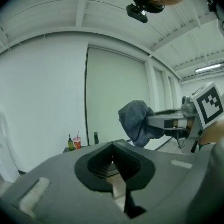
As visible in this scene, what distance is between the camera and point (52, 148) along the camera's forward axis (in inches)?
25.52

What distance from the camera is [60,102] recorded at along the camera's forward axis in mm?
707

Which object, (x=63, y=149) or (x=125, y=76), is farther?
(x=125, y=76)

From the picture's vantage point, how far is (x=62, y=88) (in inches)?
28.13

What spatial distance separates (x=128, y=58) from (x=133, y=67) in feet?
0.82

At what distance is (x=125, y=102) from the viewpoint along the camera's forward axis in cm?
126.3

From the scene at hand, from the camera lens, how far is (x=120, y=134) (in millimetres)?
1234

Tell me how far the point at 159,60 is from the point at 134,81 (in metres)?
1.34

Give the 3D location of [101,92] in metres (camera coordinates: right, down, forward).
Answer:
(-0.173, -0.321, 1.078)

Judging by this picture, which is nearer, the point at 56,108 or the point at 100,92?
the point at 56,108

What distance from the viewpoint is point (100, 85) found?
42.00 inches

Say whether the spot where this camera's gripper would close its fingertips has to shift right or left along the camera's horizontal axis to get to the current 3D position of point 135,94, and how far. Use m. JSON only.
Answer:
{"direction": "right", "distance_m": 0.500}

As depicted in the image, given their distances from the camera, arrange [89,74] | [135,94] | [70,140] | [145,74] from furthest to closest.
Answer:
[145,74] → [135,94] → [89,74] → [70,140]

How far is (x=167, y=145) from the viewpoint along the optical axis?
5.472 ft

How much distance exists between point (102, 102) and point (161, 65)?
2.35 m

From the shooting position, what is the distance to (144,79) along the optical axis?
147.1 cm

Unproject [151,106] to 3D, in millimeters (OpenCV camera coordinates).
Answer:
(986, -123, 1531)

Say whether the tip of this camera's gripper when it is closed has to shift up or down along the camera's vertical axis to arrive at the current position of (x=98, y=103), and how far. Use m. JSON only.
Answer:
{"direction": "up", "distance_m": 0.183}

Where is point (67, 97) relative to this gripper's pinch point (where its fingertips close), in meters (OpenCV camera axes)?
(-0.579, -0.239, 0.634)

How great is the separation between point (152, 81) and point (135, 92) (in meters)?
0.64

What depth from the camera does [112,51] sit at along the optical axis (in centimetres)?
111.6

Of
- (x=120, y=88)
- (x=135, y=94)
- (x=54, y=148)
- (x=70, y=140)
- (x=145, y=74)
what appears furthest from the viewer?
(x=145, y=74)

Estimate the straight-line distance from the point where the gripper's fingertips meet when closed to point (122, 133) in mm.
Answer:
1222

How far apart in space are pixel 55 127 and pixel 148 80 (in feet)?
6.99

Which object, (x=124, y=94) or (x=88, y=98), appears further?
(x=124, y=94)

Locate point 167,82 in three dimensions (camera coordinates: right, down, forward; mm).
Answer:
(1914, -994, 1762)

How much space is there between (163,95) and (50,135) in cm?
290.5
